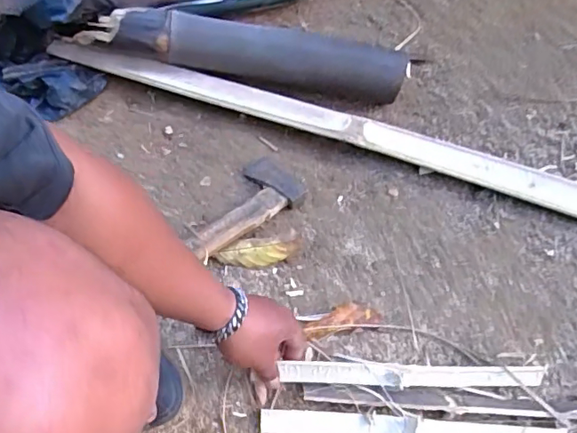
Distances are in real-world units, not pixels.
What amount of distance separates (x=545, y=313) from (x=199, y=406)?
425 mm

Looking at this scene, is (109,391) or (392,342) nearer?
(109,391)

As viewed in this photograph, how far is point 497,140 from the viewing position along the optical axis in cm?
80.2

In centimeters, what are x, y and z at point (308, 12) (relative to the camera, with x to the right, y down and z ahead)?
(1.9, -32.7, 93.0)

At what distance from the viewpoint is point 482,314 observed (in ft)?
2.15

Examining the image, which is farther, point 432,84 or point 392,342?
point 432,84

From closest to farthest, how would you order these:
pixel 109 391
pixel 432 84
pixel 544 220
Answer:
1. pixel 109 391
2. pixel 544 220
3. pixel 432 84

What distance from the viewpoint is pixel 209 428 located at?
1.762 ft

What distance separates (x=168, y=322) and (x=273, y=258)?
153mm

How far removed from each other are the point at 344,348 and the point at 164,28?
0.49m

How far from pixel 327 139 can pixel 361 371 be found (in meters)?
0.33

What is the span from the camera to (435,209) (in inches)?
28.73

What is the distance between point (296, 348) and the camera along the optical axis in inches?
21.74

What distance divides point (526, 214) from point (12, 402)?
0.71 m

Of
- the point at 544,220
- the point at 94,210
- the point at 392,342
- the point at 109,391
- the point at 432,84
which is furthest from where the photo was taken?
the point at 432,84

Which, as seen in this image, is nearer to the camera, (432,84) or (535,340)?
(535,340)

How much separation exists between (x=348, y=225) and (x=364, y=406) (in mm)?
239

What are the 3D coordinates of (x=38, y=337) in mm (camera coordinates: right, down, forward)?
(-84, 40, 157)

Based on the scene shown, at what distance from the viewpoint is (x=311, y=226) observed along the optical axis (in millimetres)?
692

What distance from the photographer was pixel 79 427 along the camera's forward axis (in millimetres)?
159

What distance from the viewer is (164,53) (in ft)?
2.46

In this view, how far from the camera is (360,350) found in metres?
0.61

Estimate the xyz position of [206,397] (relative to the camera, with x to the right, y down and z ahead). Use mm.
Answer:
(-93, 206, 551)
